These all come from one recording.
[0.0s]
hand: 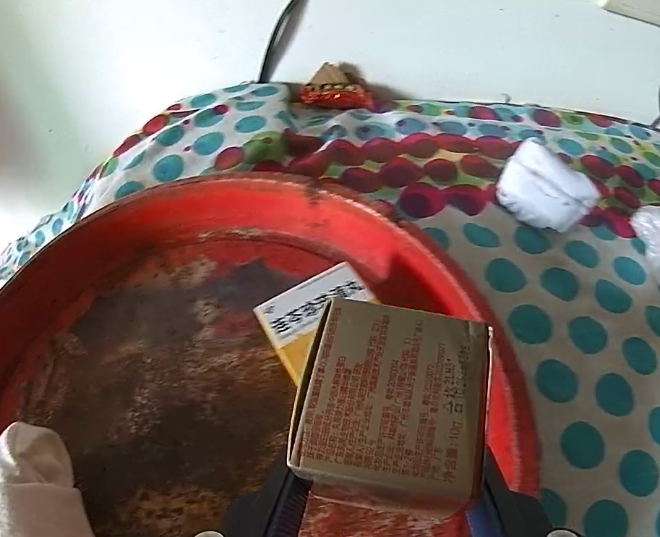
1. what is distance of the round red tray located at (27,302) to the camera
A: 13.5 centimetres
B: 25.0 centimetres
B
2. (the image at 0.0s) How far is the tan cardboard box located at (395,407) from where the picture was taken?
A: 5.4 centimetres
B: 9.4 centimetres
B
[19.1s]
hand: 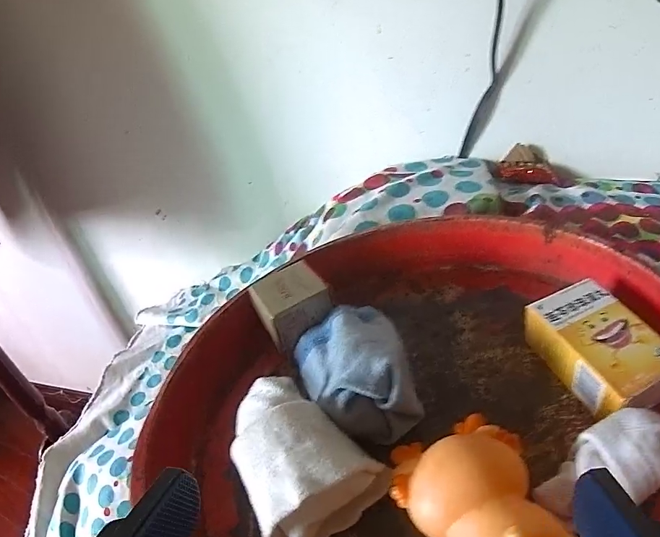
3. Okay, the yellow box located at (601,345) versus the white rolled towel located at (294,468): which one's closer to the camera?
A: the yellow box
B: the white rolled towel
B
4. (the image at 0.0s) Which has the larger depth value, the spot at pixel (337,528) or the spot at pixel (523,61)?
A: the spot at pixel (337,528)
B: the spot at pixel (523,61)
B
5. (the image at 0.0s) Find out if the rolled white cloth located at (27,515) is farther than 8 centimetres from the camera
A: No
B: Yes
B
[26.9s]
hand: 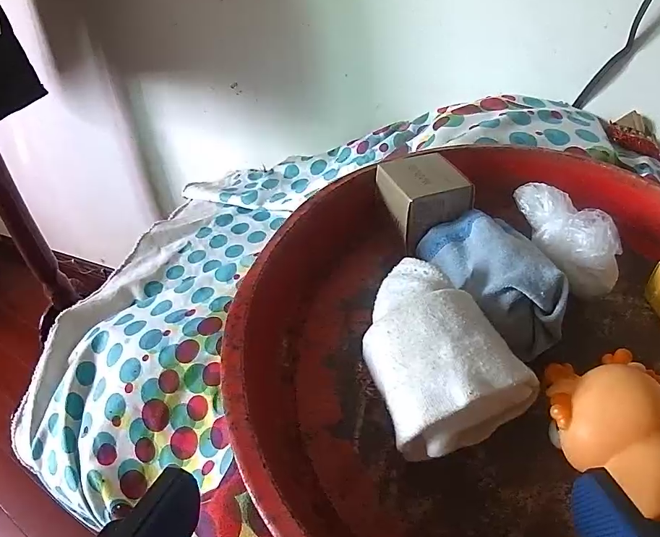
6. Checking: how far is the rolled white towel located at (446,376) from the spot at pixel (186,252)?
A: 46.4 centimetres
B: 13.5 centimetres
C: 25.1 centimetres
A
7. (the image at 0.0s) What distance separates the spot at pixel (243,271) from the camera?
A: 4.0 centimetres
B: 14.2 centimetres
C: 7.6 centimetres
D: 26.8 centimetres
D
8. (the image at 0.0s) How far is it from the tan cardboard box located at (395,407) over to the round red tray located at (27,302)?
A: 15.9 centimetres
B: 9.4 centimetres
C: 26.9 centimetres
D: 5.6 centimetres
C
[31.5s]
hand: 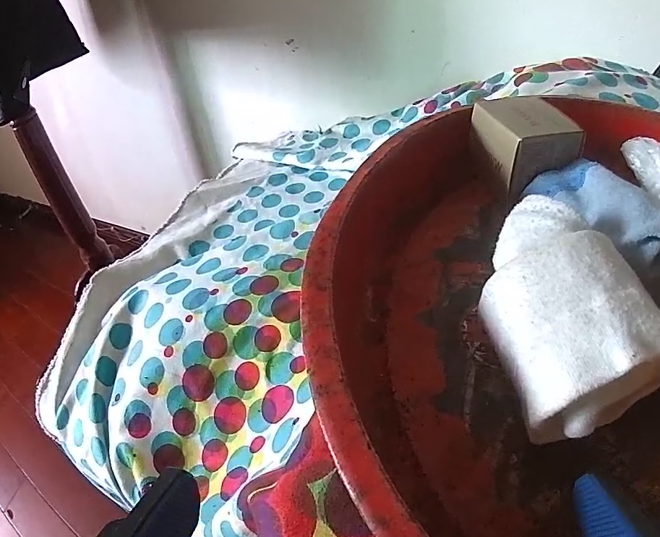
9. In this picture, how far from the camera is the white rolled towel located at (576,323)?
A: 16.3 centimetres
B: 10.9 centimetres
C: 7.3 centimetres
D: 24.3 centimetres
B
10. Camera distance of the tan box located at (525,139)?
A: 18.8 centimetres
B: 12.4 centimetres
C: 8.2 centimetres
A
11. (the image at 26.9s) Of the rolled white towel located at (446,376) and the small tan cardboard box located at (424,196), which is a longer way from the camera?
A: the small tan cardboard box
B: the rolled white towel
A
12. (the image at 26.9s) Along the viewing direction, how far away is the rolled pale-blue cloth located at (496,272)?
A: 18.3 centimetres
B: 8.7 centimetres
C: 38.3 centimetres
A
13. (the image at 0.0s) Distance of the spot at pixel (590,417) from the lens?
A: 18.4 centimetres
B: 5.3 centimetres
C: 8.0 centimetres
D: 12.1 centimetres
A
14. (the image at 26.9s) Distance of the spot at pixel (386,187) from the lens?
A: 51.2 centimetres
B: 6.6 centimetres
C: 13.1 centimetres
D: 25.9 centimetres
D
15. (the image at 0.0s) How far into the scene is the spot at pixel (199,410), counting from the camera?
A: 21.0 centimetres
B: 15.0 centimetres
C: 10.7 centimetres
A
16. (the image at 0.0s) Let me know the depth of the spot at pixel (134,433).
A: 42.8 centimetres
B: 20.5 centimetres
B
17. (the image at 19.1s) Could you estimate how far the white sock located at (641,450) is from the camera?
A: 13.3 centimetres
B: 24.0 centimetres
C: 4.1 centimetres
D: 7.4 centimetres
A
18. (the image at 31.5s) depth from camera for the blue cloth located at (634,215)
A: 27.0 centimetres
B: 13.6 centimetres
B
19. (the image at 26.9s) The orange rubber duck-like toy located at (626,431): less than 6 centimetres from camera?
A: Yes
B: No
B
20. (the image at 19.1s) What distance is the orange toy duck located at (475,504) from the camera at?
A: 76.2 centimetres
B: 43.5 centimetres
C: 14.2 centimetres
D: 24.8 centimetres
C
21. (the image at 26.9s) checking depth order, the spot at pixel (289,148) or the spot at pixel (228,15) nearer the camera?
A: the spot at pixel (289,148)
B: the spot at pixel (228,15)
B
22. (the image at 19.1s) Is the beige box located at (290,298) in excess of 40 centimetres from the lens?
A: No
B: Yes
A
